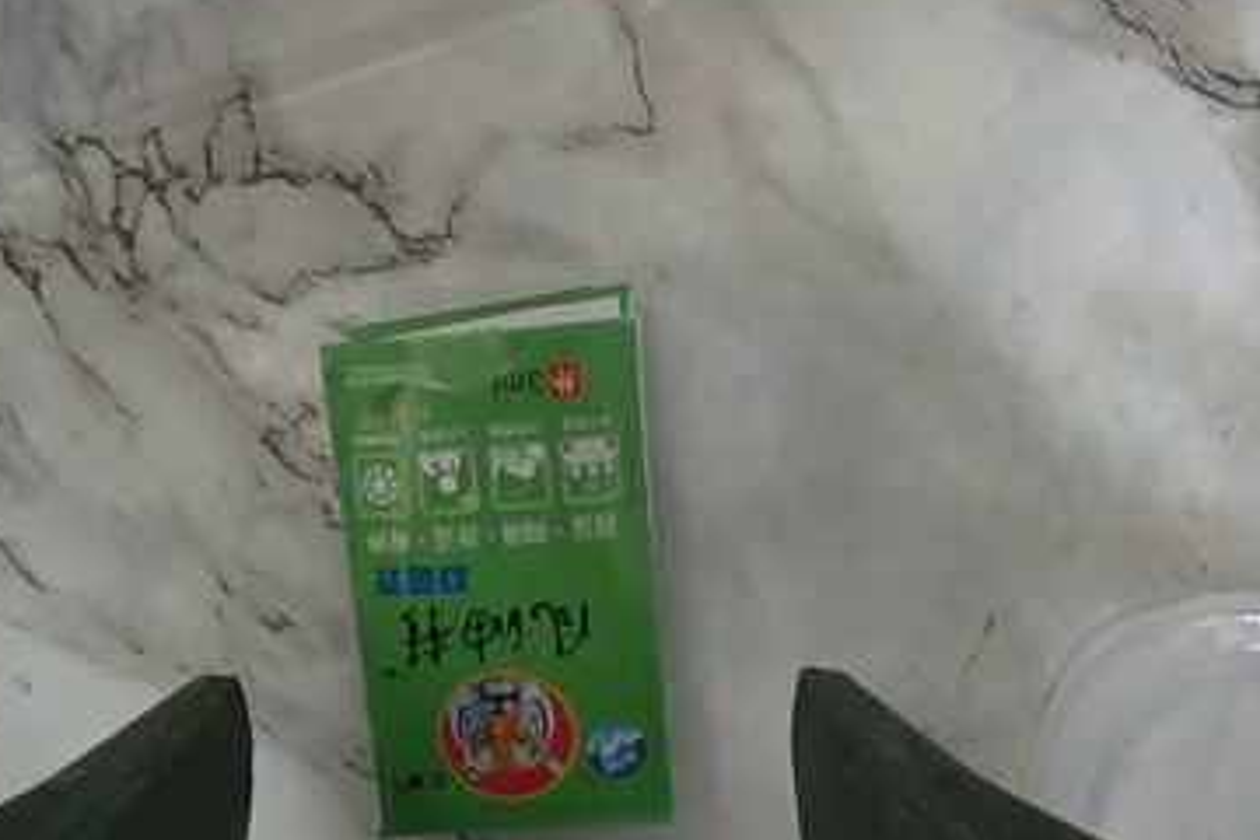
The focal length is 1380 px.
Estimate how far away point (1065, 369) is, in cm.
15.6
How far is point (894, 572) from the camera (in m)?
0.163
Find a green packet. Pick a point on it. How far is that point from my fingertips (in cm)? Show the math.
Where the fingertips would meet: pixel (516, 703), depth ≈ 14.9 cm
Green packet: pixel (488, 446), depth ≈ 14.4 cm
Ahead = object depth − fingertip depth = 14.4 − 14.9 = -0.5 cm
Right of the fingertips ≈ -0.3 cm
Down from the fingertips ≈ -2.8 cm
Total distance = √(ahead² + right² + down²) = √((-0.5)² + (-0.3)² + (-2.8)²) = 2.9 cm
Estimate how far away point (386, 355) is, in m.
0.144
